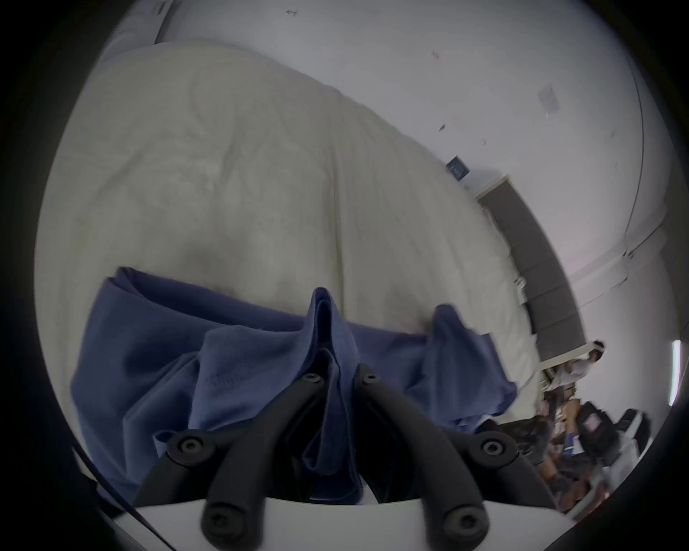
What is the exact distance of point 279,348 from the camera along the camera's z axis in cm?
10.3

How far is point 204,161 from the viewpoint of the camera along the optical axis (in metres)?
0.145

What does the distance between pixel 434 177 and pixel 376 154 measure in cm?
36.4

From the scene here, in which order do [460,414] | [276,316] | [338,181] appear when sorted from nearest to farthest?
[276,316]
[460,414]
[338,181]

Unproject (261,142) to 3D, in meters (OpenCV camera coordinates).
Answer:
(-0.102, -0.161, 0.199)

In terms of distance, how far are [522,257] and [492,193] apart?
0.524m

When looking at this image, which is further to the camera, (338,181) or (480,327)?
(480,327)

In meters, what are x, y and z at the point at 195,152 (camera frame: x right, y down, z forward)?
(-0.150, -0.124, 0.141)

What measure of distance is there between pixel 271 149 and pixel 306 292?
0.180 meters

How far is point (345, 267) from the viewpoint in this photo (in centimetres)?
19.6

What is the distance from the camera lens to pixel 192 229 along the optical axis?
0.402ft

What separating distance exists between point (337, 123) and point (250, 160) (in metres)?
0.284

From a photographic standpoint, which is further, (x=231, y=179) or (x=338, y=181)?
(x=338, y=181)

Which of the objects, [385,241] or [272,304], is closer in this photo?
[272,304]

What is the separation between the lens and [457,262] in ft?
1.303

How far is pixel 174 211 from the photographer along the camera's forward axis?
0.380 feet

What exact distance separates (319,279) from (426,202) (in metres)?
0.381

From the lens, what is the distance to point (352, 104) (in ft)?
1.809

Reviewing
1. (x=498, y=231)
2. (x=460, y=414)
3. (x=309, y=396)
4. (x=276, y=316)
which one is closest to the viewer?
(x=309, y=396)

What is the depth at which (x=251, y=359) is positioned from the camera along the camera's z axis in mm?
96

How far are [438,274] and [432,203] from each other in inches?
9.57

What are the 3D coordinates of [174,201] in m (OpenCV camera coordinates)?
(-0.137, -0.060, 0.118)

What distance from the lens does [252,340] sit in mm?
101
